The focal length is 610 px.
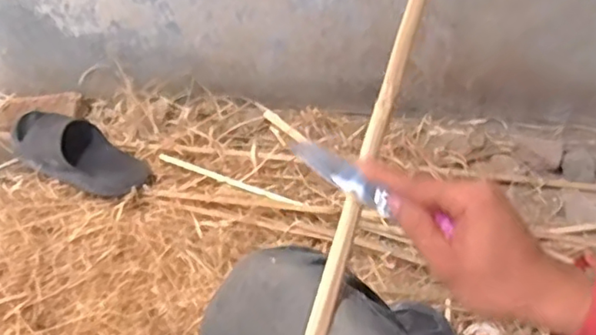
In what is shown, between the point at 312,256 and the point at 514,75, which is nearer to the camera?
the point at 312,256

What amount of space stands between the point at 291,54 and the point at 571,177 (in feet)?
1.788

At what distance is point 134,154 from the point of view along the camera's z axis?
1177mm

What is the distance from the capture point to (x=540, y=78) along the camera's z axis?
107.3 centimetres

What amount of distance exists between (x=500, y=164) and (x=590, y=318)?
2.375 ft

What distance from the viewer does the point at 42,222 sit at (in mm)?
1058

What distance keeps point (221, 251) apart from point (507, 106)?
0.586m

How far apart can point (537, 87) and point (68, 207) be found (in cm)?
86.1

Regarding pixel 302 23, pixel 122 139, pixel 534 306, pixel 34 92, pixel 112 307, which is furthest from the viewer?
pixel 34 92

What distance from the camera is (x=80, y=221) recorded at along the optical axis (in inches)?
42.46

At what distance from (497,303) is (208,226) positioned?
711 mm

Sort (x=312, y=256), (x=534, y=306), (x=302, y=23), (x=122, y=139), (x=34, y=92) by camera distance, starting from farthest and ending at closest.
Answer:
(x=34, y=92), (x=122, y=139), (x=302, y=23), (x=312, y=256), (x=534, y=306)

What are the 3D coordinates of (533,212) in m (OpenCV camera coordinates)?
(0.397, 0.077, 1.023)

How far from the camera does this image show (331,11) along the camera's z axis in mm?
1039

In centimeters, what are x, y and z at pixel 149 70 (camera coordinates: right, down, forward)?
(-29.3, -19.2, 122.3)

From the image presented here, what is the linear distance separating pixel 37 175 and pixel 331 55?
571mm

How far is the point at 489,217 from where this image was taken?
1.292ft

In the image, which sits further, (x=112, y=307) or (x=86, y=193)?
(x=86, y=193)

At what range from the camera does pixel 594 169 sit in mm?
1049

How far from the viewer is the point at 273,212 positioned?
1.038m

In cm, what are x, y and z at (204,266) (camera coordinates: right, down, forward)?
(-14.9, 16.0, 99.0)

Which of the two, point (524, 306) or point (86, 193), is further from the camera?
point (86, 193)

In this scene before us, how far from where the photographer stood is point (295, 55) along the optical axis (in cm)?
113.5
